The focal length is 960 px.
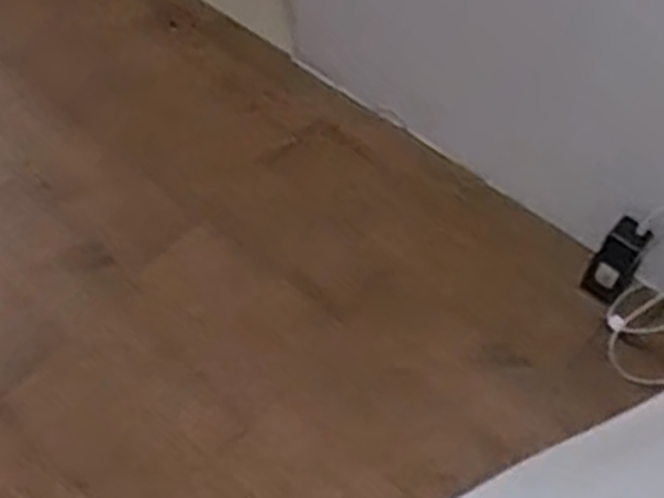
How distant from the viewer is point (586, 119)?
63.16 inches

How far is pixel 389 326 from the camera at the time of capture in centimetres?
148.7

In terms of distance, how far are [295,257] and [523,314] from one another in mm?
371

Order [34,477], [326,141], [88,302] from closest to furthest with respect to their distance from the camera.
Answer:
[34,477] < [88,302] < [326,141]

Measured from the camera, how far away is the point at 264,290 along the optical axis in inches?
59.52

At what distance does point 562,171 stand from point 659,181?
157mm

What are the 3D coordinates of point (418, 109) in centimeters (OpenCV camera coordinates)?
(14.7, -23.7, 164.4)

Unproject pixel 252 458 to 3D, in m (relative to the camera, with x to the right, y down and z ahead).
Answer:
(-0.113, 0.298, 1.367)

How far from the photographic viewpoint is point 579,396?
140.1 centimetres

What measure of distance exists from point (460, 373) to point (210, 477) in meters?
0.399

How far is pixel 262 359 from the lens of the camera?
4.717 feet

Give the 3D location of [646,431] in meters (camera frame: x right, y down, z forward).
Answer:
(0.312, 0.181, 0.962)

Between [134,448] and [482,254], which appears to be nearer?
[134,448]

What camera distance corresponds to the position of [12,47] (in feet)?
5.624

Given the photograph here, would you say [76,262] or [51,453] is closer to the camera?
[51,453]

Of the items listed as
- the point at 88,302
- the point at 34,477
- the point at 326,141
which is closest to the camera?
the point at 34,477

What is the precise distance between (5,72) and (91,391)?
63.8 cm

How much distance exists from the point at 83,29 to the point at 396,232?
2.206 feet

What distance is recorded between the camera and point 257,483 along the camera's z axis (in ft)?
4.442

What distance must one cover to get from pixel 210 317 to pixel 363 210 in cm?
32.0

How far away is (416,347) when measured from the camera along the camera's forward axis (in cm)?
146.6

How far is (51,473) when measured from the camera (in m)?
1.354

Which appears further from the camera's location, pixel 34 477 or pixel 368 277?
pixel 368 277
